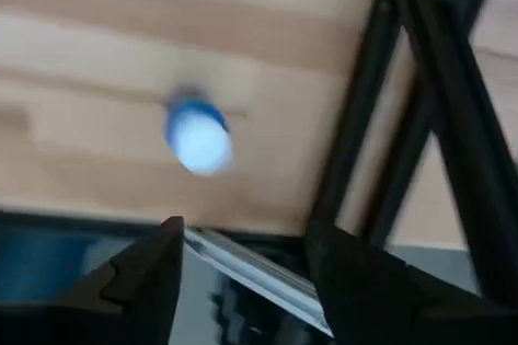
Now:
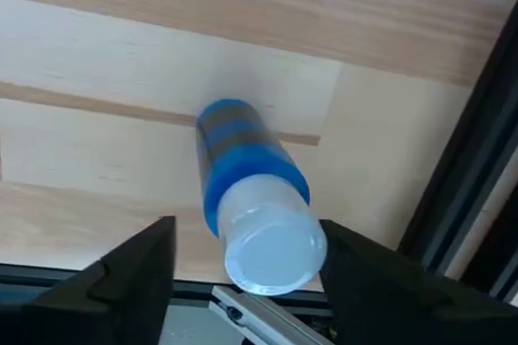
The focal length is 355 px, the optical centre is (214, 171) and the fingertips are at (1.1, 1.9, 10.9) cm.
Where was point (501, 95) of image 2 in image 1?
[362, 81]
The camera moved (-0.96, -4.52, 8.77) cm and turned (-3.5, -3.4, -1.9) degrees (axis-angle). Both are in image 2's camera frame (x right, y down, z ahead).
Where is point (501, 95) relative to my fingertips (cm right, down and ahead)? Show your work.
In image 1: (362, 81)
Lens distortion: small
With the camera's turn undone = (362, 81) rotated by (3.5, 3.4, 1.9) degrees = (394, 60)
Disparity in x = 394 - 501 = -107 px
Pixels from centre = 394 - 214 = 180 px
Depth = (focal length * move right - pixels from centre * move ahead) / disparity = (355 * (-0.96) - 180 * 8.77) / (-107) = (-340.8 - 1578.6) / (-107) = -1919.4 / (-107) = 17.9 cm
Right of the camera = (x - centre x) * depth / focal length = (501 - 214) * 17.9 / 355 = 14.5 cm
Down from the camera = (y - centre y) * depth / focal length = (95 - 171) * 17.9 / 355 = -3.8 cm
From the fingertips = (right, down, depth) - fingertips = (14.5, -3.8, 17.9) - (1.1, 1.9, 10.9) = (13.4, -5.7, 7.0) cm
If I closed now, would that point be between the fingertips? no
